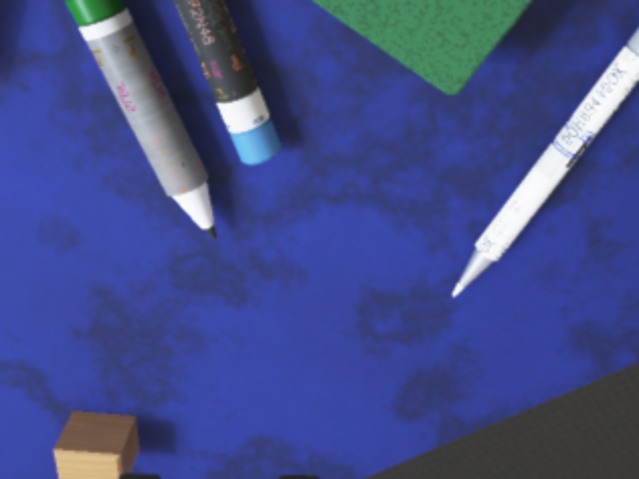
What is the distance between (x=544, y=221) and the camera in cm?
26.7

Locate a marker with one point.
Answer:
(221, 57)

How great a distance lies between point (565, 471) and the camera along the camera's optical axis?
1.593 m

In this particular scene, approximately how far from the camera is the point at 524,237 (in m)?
0.272

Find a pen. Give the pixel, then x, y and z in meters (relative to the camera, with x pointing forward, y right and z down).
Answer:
(571,144), at (0.241, 0.080, -0.030)

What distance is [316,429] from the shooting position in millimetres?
331

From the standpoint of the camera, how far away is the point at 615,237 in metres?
0.268

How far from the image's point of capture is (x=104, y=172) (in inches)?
10.77

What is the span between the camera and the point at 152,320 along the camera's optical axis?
0.306m
